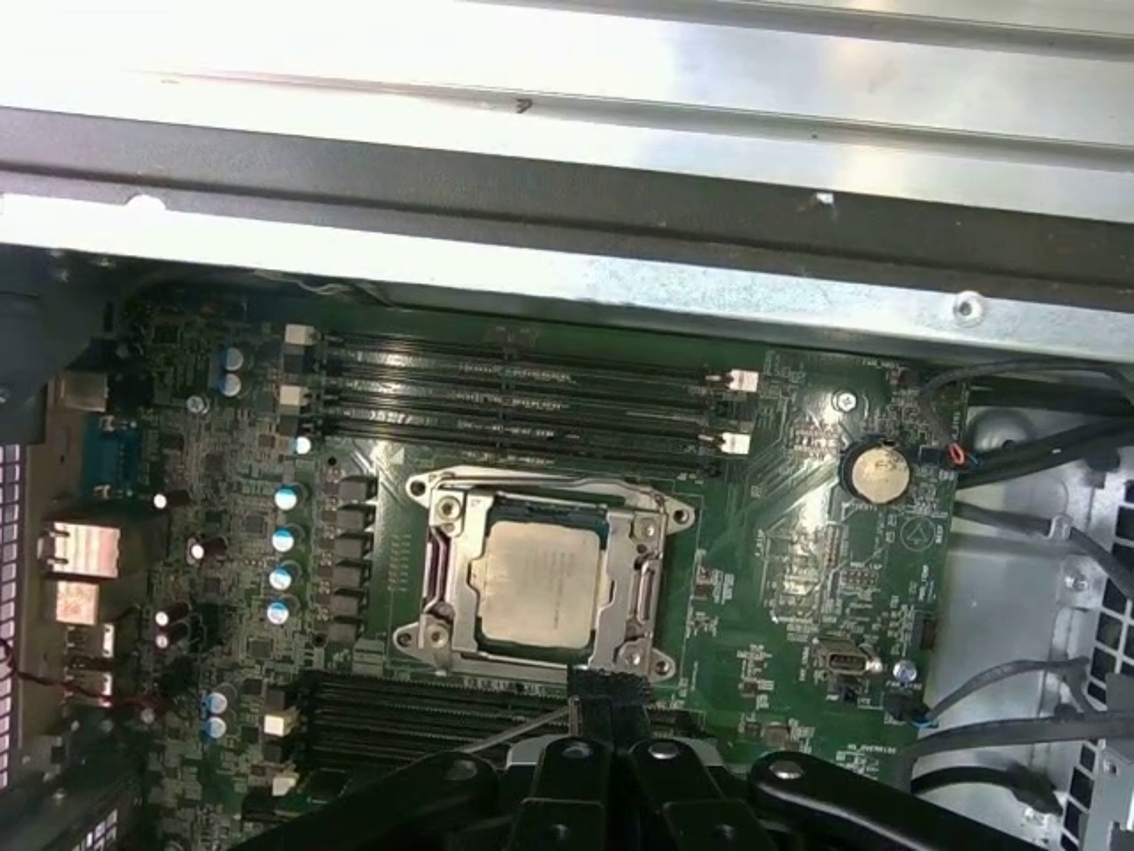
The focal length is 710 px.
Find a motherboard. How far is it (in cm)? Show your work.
Position in the image: (434, 513)
Edge pixels: (148, 573), (953, 484)
Span in the image = √((953 − 148)² + (573 − 484)²) = 810 px
Real span ≈ 29.6 cm
Distance from the camera = focal length × real span / span in the image = 710 × 29.6 / 810 = 25.9 cm
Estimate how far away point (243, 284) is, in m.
0.242
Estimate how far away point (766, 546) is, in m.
0.253
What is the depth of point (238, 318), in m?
0.251
